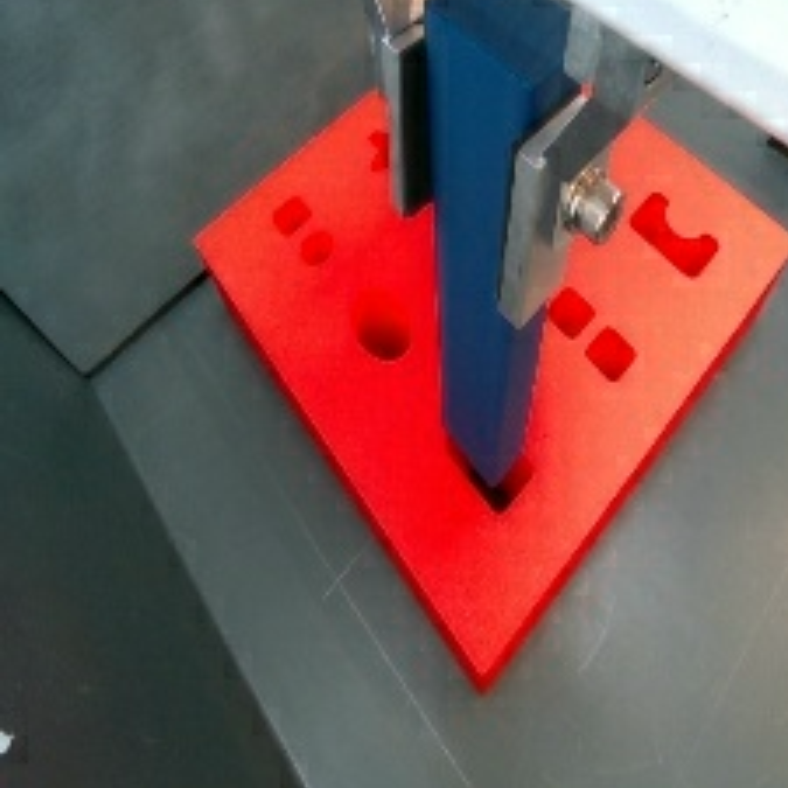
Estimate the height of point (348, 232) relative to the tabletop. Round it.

5 cm.

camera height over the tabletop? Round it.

27 cm.

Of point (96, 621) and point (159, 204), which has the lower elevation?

Point (159, 204).

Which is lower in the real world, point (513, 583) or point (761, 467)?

Point (761, 467).

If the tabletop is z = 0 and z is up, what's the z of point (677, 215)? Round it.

5 cm.

